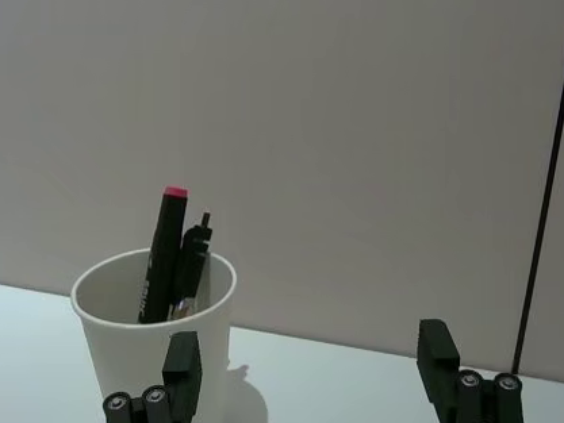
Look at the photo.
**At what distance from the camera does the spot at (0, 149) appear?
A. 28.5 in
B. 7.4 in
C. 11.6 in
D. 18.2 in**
D.

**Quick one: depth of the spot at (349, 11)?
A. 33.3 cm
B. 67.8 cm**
A.

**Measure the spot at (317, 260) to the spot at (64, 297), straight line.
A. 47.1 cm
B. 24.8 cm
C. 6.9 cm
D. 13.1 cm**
B.

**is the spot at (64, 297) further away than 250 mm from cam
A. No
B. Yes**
B.

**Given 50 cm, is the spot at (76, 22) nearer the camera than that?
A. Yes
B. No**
A.

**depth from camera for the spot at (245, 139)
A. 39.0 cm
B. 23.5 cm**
A.

